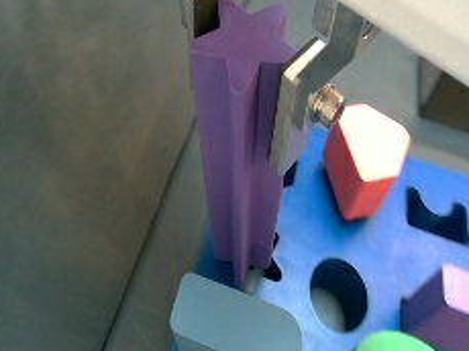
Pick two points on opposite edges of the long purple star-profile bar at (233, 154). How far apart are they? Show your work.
Real size ≈ 13.6 cm
Edge pixels: (225, 259), (244, 10)
Size in pixels = √((244 − 225)² + (259 − 10)²) = 250 px
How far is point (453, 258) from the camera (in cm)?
25.1
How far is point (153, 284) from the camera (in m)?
0.289
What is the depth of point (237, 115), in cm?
11.7
